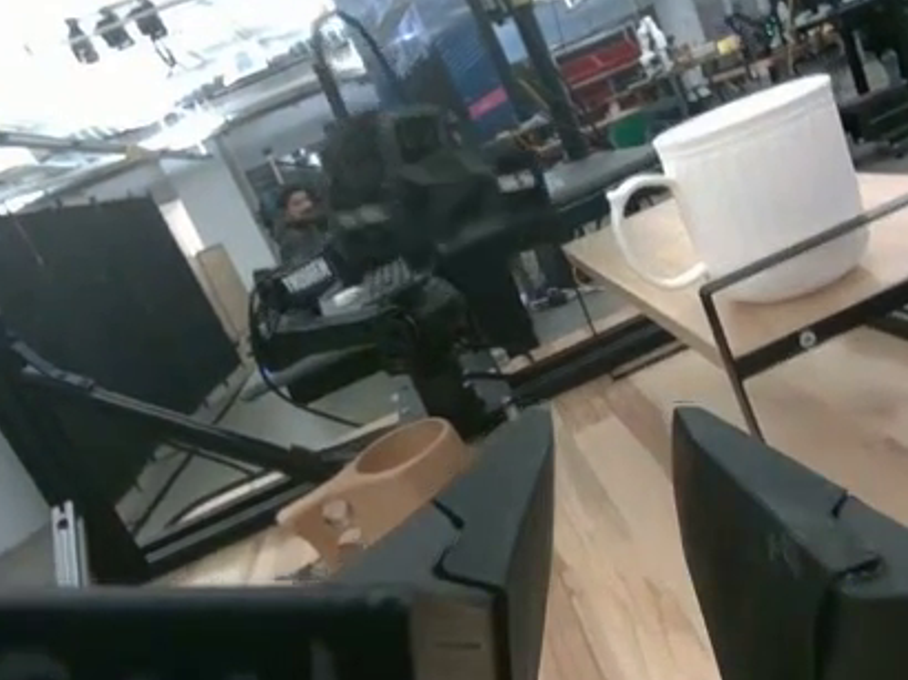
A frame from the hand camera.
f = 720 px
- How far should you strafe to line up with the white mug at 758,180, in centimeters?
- About 8.5 centimeters right, I think.
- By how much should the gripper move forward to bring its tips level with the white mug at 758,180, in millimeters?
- I'd say 223 millimeters.
